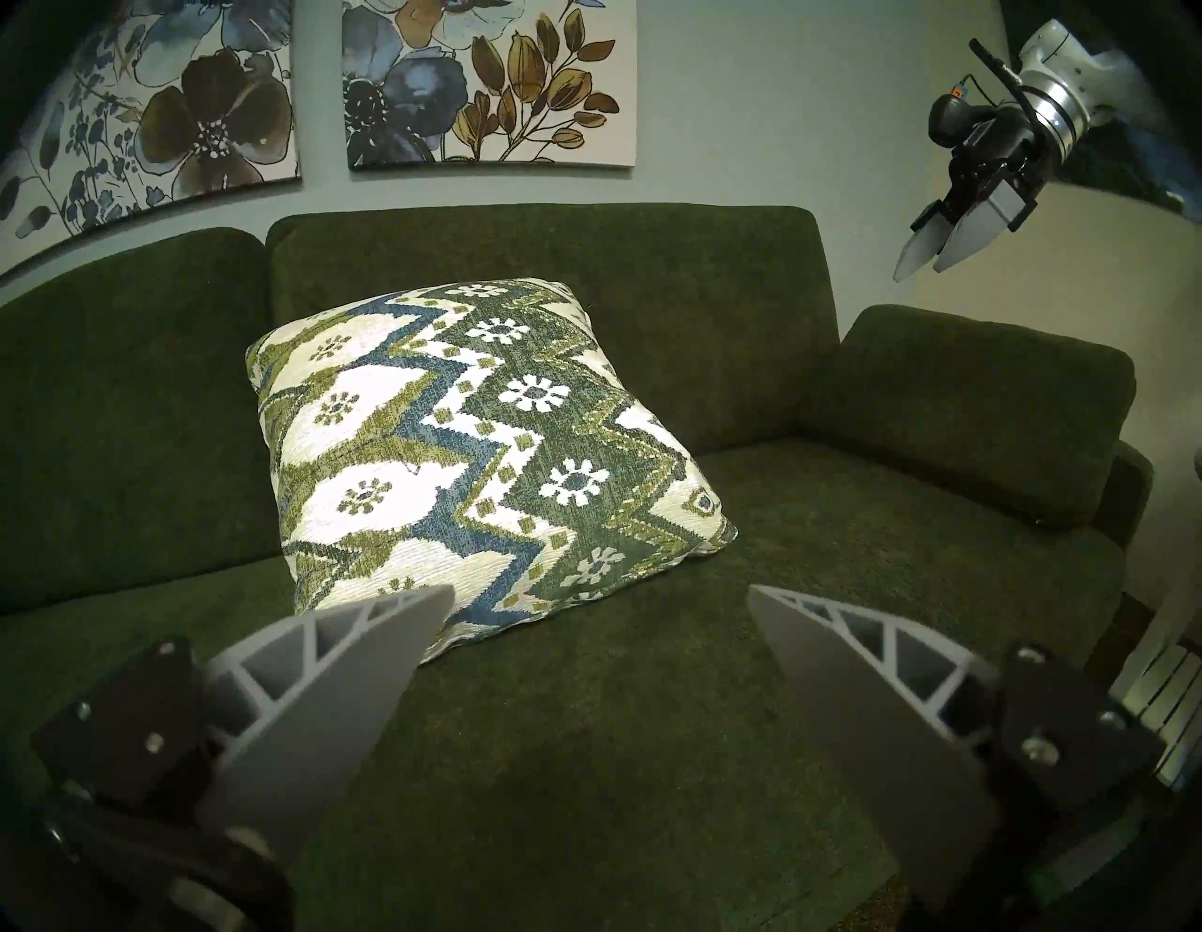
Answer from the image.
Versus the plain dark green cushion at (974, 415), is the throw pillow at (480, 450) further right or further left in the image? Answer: left
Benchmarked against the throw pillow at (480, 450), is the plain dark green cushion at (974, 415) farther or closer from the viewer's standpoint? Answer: farther
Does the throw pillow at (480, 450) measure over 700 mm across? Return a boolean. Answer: False
